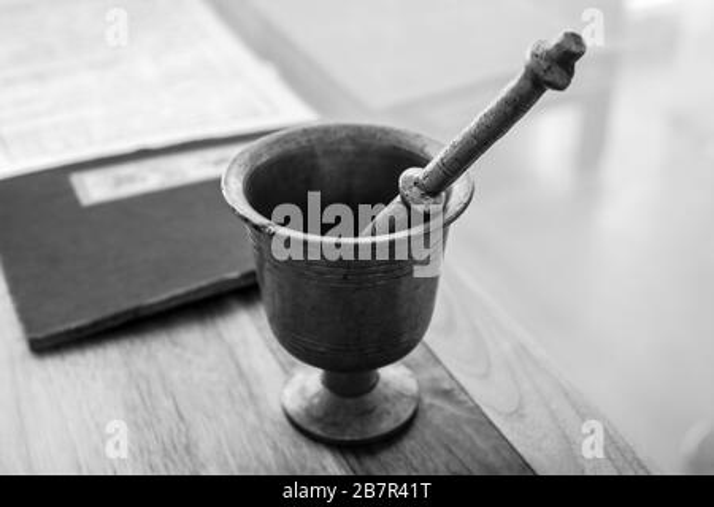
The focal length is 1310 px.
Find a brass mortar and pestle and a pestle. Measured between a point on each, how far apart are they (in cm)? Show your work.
Brass mortar and pestle: pixel (368, 285), depth ~ 53.7 cm
Pestle: pixel (483, 130), depth ~ 51.3 cm
Difference across the image ~ 7.6 cm
Depth difference = 53.7 - 51.3 = 2.4 cm
Distance = sqrt(difference across the image**2 + depth difference**2) = sqrt(7.6**2 + 2.4**2) = 8.0 cm
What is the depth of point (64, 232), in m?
0.71
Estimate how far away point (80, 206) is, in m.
0.73
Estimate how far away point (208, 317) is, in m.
0.66
